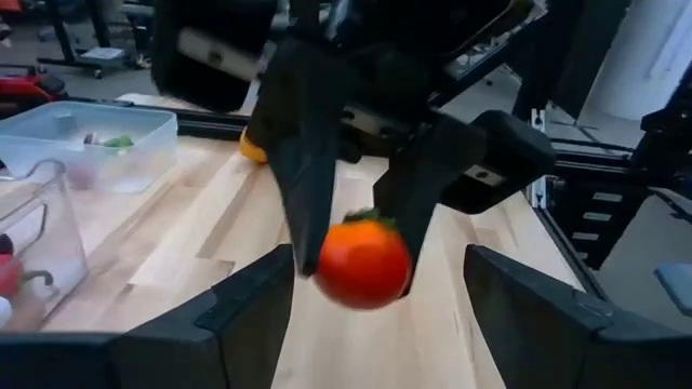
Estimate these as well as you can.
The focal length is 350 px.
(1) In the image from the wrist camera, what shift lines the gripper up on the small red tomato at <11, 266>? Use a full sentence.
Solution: Before approaching the small red tomato at <11, 266>, the arm must first move 255 millimeters to the left and 77 millimeters down.
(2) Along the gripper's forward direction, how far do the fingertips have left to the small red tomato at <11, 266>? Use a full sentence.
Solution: Only counting the approach direction, the small red tomato at <11, 266> is forward of the fingertip plane by 122 millimeters.
